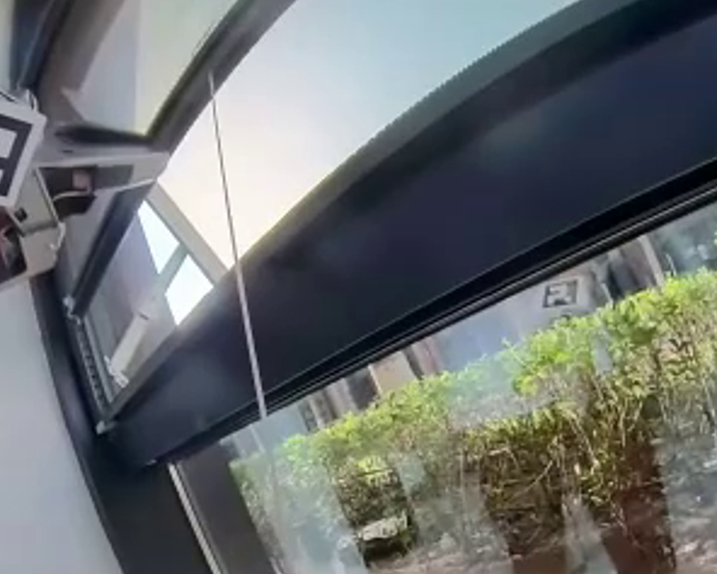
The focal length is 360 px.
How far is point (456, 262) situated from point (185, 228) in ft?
2.173

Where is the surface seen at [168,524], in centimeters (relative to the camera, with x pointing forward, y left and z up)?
(41.4, 28.2, -33.6)

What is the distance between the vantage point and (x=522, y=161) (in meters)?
0.179

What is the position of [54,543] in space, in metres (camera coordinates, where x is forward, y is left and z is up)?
(0.304, 0.409, -0.313)

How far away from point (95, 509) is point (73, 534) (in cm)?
4.8

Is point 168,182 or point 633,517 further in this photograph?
point 633,517

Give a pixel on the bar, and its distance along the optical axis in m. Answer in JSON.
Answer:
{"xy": [575, 156], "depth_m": 0.168}

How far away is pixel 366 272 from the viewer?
220 millimetres

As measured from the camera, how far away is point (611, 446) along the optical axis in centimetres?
109.9

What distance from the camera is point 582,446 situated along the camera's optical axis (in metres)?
1.139

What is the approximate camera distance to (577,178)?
0.168 meters

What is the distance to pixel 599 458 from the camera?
3.624 feet

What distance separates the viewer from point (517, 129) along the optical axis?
177 millimetres

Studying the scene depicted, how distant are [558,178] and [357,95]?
0.476m

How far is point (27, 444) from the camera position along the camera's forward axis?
1.165 feet

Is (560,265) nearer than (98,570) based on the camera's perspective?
Yes

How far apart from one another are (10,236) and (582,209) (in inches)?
14.75
